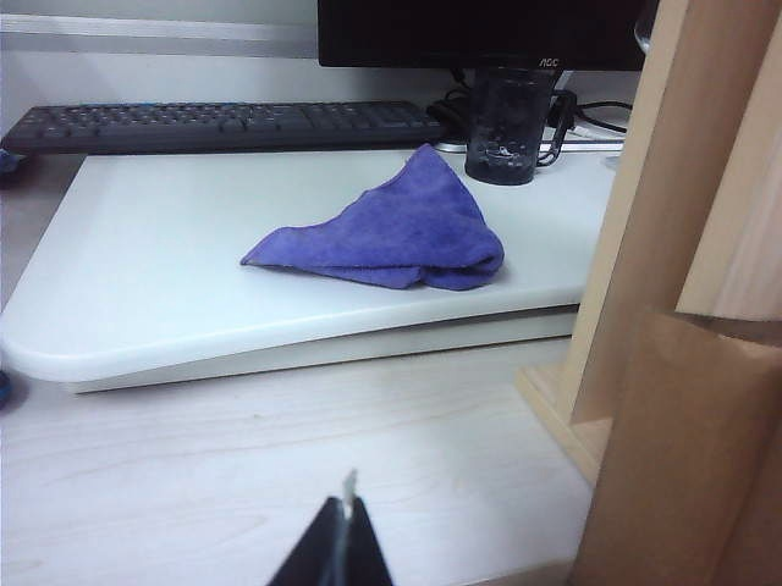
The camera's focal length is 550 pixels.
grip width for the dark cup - 71 millimeters
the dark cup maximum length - 103 millimeters
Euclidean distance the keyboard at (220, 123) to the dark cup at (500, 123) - 293 millimeters
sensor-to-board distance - 274 millimeters
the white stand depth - 365 millimeters
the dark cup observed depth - 527 millimeters
